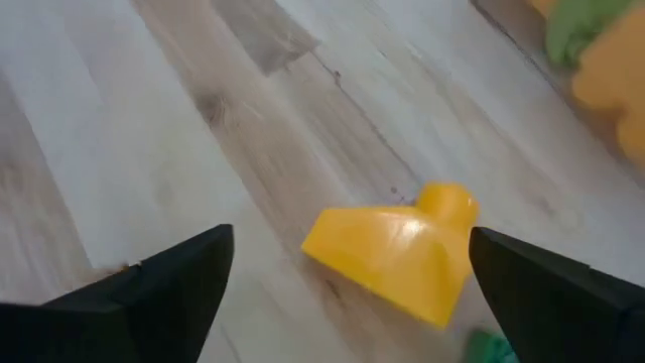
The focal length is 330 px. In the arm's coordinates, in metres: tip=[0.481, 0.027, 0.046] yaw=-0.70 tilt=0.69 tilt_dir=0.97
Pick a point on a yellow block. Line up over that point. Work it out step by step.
Yellow block: at (395, 247)
Going straight down, the gripper lands at: (353, 248)
Offset right in the image ≈ 0.017 m
Offset up in the image ≈ 0.000 m
Image right, in the arm's axes = (cos(yaw), sin(yaw)) = (cos(-0.70), sin(-0.70)) = (0.765, -0.644)
Image up, in the arm's axes = (-sin(yaw), cos(yaw)) = (0.644, 0.765)
Move = offset right × image right + offset up × image up = 0.017 × (0.765, -0.644) + 0.000 × (0.644, 0.765) = (0.013, -0.011) m
Target = tip + move = (0.481, 0.027) + (0.013, -0.011) = (0.494, 0.016) m
Length of the move = √(0.013² + (-0.011)²) = 0.017 m
Lined up already (within 0.02 m)? 0.017 < 0.02, so yes
